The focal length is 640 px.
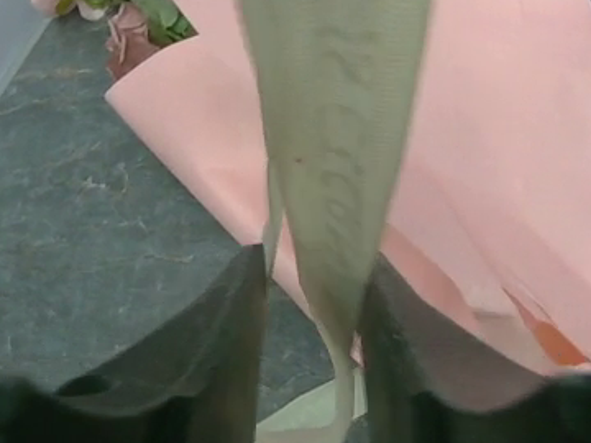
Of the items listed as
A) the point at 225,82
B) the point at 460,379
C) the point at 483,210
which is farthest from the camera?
the point at 225,82

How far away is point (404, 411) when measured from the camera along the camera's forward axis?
0.072 meters

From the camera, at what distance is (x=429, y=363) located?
83 mm

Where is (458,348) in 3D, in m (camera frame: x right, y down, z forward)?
(0.022, 0.017, 0.089)

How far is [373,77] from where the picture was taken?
0.098 metres

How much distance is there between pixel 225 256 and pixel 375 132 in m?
0.315

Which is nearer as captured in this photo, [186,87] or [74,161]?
[186,87]

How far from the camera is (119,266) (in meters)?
0.428

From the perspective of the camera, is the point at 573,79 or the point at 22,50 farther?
the point at 22,50

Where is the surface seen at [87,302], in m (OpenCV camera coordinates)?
(-0.133, 0.051, 0.420)

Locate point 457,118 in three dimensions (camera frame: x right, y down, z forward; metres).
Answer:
(0.078, -0.050, 0.306)

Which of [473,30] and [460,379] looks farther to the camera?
[473,30]

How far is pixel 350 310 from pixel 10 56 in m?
0.539

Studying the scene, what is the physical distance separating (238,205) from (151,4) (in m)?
0.210

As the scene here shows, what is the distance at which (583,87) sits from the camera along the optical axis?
306mm

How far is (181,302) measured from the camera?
0.404m

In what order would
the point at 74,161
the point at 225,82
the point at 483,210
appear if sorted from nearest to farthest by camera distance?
the point at 483,210, the point at 225,82, the point at 74,161

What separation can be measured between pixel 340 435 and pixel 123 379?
27.7cm

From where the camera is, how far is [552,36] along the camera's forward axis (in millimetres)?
310

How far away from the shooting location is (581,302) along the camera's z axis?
0.964 ft

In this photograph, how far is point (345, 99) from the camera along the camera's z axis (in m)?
0.101

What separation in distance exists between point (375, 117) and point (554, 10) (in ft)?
0.843

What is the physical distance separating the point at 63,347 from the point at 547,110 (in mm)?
314
